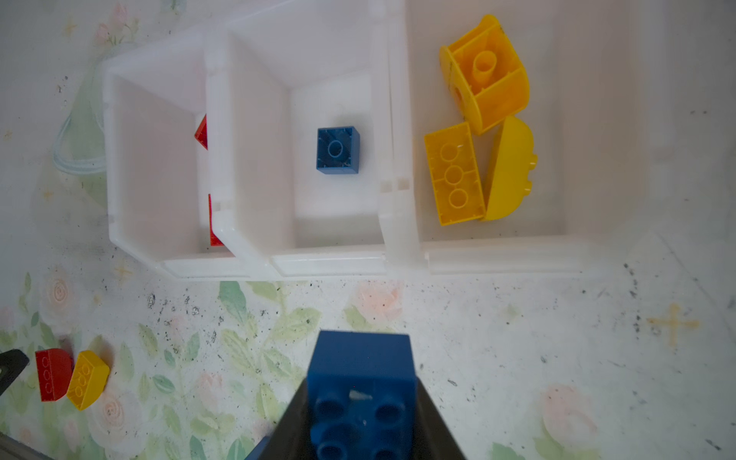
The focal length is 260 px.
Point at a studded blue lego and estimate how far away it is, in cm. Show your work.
Pixel: (361, 377)
Edge pixels: (308, 395), (415, 395)
Span in the image = 415 - 308 = 107 px
True span ≈ 3.1 cm
Depth = focal length × true span / span in the image = 260 × 3.1 / 107 = 7.5 cm
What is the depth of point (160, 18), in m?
0.300
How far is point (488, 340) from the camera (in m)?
0.203
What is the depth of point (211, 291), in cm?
28.4
